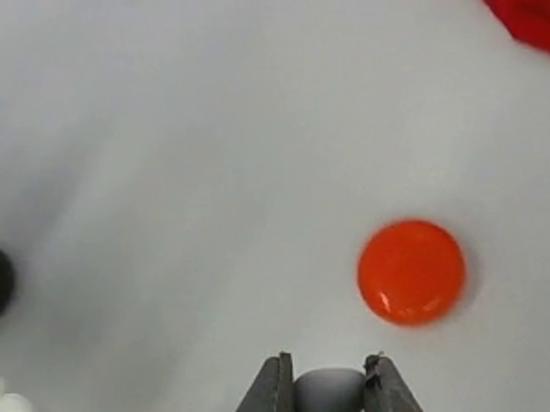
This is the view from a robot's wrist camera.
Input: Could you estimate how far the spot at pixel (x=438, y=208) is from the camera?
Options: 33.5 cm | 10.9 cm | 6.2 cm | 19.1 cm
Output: 33.5 cm
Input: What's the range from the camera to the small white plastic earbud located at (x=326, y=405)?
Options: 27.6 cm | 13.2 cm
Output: 13.2 cm
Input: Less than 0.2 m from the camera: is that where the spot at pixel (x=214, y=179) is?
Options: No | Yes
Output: No
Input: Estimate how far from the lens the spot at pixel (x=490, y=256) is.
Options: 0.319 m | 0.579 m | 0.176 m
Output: 0.319 m
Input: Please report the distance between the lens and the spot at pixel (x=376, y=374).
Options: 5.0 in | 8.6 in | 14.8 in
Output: 5.0 in
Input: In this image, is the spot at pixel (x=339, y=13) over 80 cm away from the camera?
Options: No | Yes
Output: No
